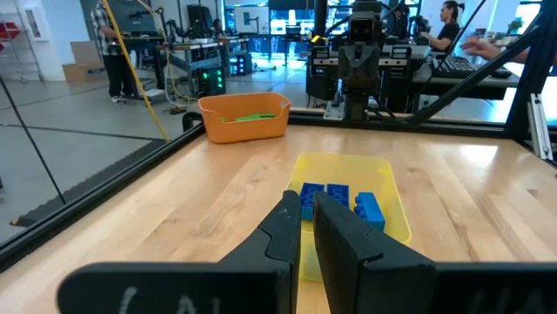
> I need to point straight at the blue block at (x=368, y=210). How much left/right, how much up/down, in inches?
right: 3.7, down: 4.6
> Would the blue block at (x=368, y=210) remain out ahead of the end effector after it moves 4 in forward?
Yes.
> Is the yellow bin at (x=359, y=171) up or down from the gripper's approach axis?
down
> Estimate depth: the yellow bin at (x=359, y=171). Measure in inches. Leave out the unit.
16.0
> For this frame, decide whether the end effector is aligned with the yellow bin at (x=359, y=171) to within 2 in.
No.
